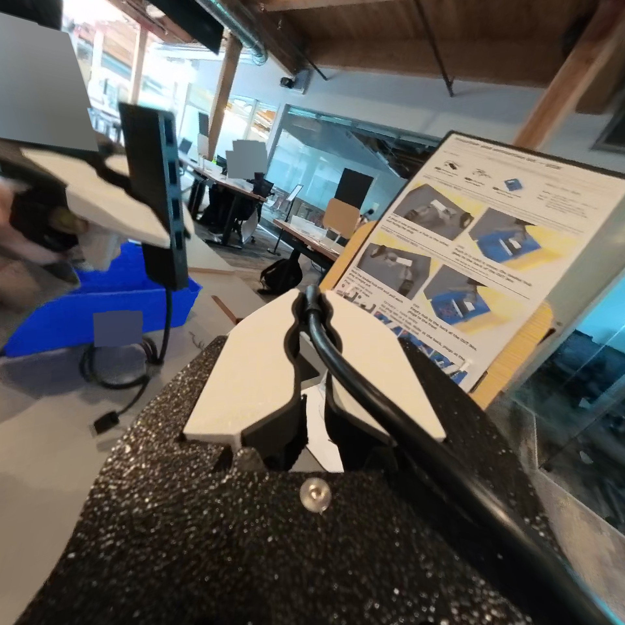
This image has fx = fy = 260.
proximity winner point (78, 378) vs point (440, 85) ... point (78, 378)
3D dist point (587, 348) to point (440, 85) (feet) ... 12.2
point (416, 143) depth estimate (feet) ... 12.7
